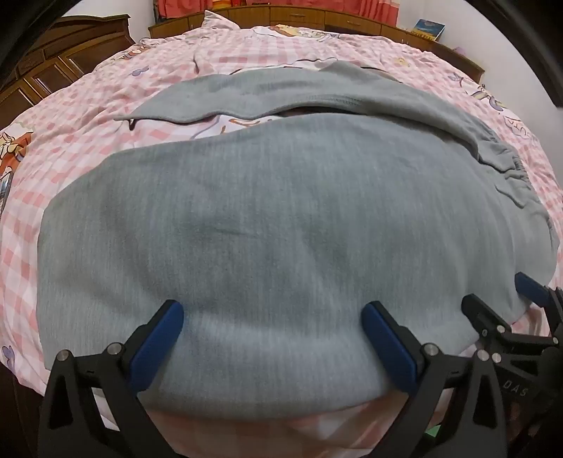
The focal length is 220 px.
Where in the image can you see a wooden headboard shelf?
(316, 16)

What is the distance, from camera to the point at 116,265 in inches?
3.73

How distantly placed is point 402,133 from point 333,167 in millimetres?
77

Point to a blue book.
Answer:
[429,28]

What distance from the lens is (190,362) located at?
0.260 feet

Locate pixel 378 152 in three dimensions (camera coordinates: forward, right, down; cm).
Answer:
(11.3, 6.4, -5.4)

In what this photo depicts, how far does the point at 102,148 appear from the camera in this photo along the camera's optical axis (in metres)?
0.139

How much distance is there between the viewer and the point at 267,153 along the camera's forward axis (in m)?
0.109

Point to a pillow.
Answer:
(218, 21)

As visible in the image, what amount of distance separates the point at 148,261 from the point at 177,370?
54 millimetres

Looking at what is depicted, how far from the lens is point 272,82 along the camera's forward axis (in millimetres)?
202

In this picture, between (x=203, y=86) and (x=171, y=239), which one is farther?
(x=203, y=86)

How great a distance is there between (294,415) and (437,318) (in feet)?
0.305

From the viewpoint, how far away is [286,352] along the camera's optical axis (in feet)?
0.272

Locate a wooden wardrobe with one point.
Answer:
[52,60]

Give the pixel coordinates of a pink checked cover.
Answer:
(70, 140)

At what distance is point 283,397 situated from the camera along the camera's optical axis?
73 millimetres

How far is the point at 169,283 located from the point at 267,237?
0.053 meters

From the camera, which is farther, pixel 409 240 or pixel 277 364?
pixel 409 240

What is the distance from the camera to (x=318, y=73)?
215 millimetres

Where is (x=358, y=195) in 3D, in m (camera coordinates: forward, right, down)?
(0.103, 0.044, -0.023)

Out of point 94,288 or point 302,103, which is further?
point 302,103
